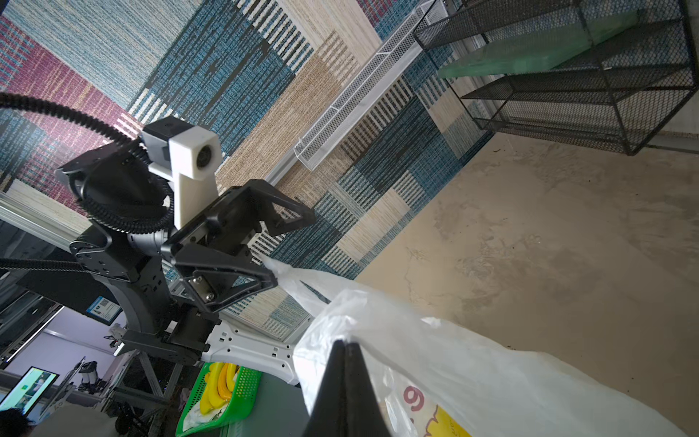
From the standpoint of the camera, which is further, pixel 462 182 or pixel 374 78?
pixel 462 182

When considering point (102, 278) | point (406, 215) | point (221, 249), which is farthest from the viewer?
point (406, 215)

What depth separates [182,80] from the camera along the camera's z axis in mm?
554

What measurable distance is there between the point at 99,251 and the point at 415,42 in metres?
0.675

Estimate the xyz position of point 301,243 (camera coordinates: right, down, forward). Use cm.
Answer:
(-14.1, 8.1, 79.0)

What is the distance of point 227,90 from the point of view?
22.90 inches

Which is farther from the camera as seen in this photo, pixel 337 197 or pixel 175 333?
pixel 337 197

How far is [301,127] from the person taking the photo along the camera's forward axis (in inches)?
25.71

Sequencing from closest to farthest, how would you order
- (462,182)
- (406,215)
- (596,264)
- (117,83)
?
(596,264) → (117,83) → (462,182) → (406,215)

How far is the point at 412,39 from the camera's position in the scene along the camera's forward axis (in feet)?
1.889

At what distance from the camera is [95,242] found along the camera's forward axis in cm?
27.9

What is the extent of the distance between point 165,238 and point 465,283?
1.779 ft

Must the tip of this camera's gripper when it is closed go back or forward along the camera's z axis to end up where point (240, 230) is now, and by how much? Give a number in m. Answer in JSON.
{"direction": "forward", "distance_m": 0.174}

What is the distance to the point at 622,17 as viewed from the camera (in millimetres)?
353

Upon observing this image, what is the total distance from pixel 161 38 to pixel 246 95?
0.606ft

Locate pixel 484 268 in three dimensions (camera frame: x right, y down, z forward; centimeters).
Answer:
(29.8, 10.3, 52.6)

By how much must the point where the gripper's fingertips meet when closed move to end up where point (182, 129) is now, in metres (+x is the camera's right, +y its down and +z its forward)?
(-0.134, -0.117, 0.105)

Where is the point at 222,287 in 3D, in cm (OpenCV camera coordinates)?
(-11.2, 6.0, 22.3)

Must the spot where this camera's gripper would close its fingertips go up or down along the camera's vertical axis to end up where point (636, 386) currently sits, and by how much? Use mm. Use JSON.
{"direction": "down", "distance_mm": 146}

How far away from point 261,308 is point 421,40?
85.2 centimetres

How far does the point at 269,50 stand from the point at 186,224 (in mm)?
497

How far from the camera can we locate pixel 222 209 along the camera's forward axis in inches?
9.59

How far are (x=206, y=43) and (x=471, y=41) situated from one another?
0.632 m

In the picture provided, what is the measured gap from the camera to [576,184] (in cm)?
49.2

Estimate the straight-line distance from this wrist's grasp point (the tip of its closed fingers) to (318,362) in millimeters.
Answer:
46

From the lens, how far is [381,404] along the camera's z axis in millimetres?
184

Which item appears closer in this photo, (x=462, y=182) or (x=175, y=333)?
(x=175, y=333)
